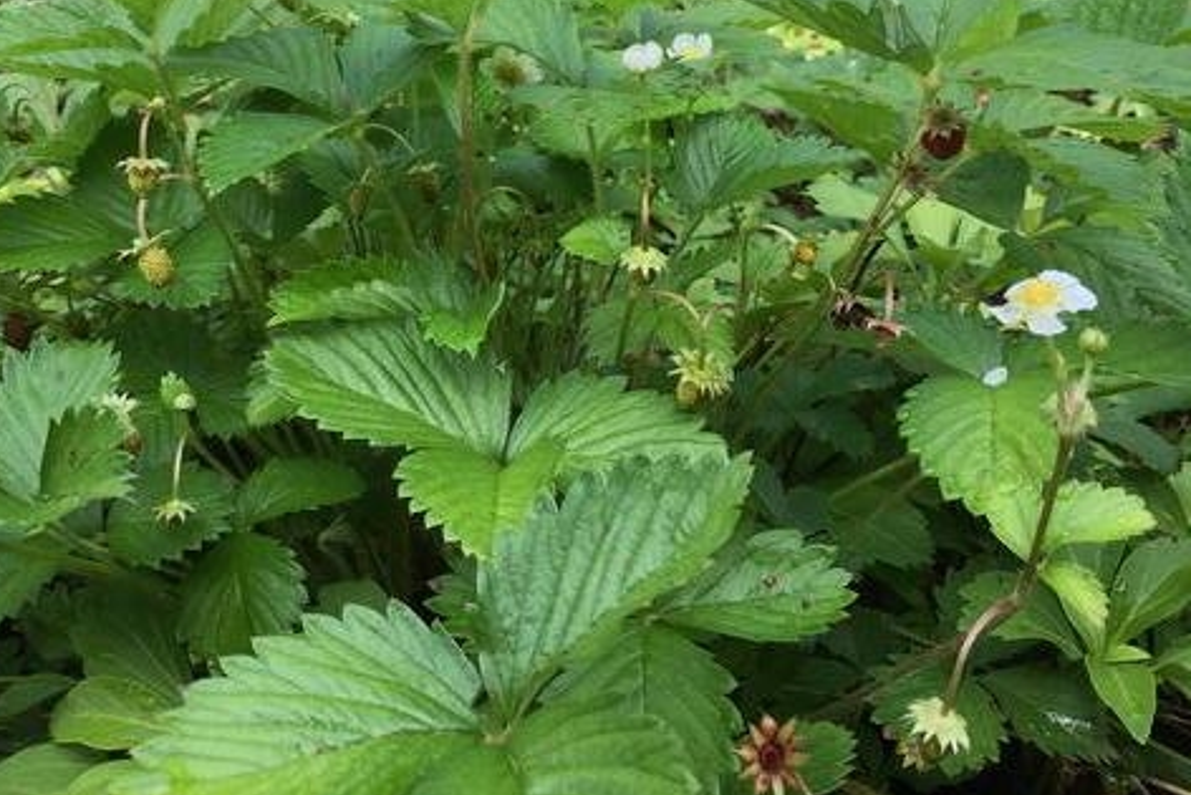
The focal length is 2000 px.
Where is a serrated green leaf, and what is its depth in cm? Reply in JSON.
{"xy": [311, 730], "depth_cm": 23.8}
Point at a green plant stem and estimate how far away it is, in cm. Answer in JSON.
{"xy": [1040, 526], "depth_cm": 26.3}
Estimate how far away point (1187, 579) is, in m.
0.302
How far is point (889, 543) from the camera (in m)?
0.324
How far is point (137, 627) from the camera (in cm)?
31.8
